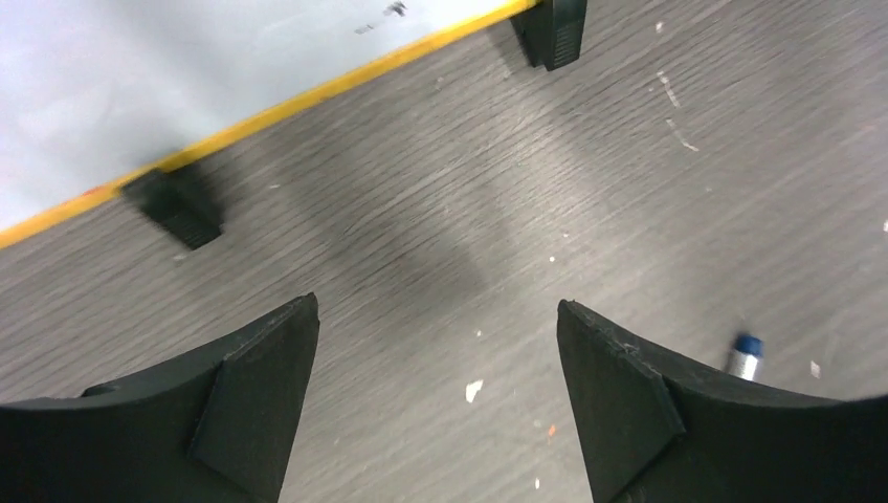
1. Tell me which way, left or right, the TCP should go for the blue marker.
right
